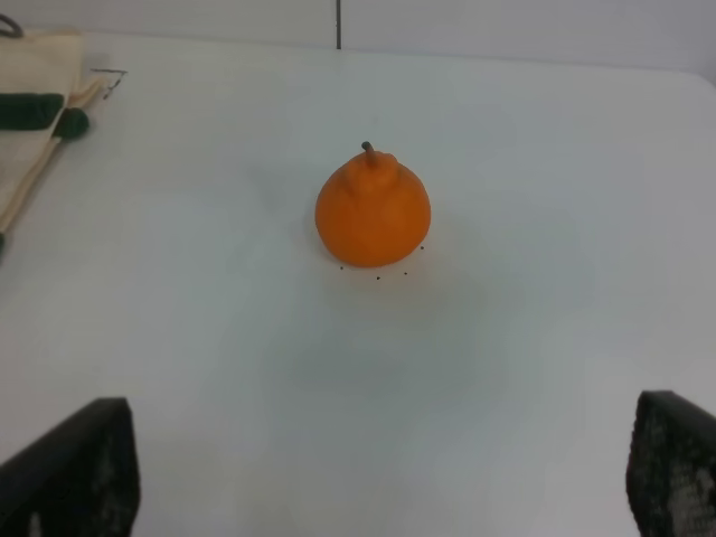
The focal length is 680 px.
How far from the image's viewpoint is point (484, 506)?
0.387 metres

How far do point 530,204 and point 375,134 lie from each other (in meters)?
0.154

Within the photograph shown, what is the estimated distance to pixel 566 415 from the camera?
0.425 meters

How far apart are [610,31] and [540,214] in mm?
238

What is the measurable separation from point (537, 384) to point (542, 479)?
0.065 meters

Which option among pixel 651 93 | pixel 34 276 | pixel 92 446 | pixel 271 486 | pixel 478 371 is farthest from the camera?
pixel 651 93

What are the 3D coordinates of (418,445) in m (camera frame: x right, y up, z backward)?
(0.035, -0.106, -0.411)

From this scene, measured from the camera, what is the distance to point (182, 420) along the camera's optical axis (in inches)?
16.63

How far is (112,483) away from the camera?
0.110 meters

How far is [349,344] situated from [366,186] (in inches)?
4.26

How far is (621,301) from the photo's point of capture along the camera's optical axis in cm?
48.7

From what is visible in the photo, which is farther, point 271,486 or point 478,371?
point 478,371

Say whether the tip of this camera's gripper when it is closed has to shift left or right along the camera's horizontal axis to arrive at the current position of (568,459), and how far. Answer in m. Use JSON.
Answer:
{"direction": "right", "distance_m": 0.121}

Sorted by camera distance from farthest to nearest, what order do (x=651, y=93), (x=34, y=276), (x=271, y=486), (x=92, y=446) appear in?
(x=651, y=93) > (x=34, y=276) > (x=271, y=486) > (x=92, y=446)

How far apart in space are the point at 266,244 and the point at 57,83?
0.256 metres

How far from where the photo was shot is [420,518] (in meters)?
0.382

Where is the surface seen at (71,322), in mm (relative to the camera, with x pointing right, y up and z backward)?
(-199, -37, -472)

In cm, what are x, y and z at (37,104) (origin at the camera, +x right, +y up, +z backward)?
(-26.2, 13.4, -55.8)

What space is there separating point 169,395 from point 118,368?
0.138ft

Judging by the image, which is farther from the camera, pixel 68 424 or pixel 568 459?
pixel 568 459

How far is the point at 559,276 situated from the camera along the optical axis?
0.502 metres

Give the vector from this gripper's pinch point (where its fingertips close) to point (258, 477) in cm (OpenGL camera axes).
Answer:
(-6.1, -9.1, -27.8)

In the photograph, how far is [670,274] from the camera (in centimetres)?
50.4

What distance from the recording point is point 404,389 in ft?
1.434

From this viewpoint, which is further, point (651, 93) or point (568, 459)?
point (651, 93)

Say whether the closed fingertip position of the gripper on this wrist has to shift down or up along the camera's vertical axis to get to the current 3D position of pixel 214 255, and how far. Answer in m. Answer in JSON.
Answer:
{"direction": "up", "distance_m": 0.040}

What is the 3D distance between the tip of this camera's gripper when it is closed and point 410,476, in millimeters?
294
